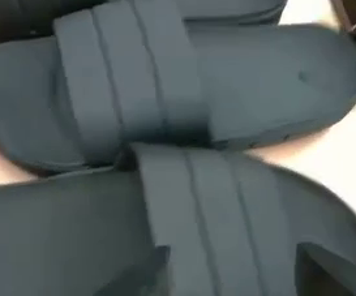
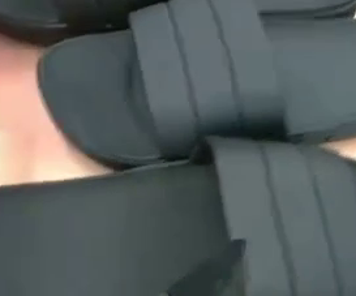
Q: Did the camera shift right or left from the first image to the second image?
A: left
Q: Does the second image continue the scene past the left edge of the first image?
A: yes
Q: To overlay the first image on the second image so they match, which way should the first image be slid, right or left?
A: right
